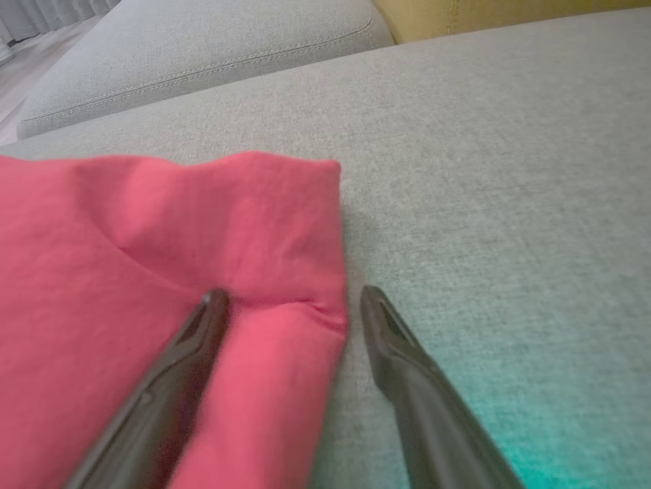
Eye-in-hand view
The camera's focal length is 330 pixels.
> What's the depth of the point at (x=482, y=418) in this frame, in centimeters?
about 7.8 centimeters
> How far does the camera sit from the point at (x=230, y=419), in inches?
about 2.8 inches
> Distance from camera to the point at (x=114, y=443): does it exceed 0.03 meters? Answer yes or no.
yes
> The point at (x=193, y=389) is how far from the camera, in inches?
about 2.9 inches
